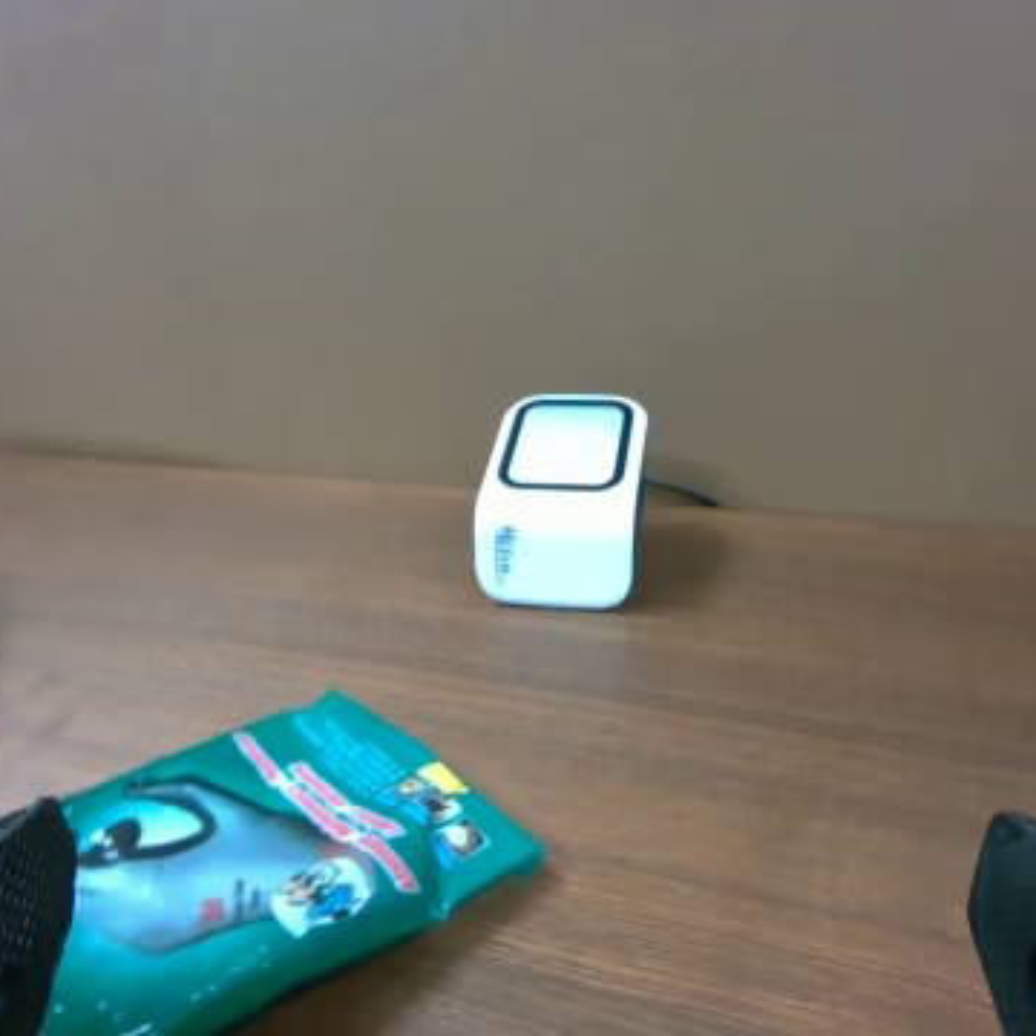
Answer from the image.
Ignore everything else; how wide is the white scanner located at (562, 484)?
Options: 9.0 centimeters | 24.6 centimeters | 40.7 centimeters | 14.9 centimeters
9.0 centimeters
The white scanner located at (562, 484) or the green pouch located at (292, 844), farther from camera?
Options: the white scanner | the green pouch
the white scanner
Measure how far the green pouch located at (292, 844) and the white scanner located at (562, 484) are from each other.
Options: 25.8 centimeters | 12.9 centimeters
25.8 centimeters
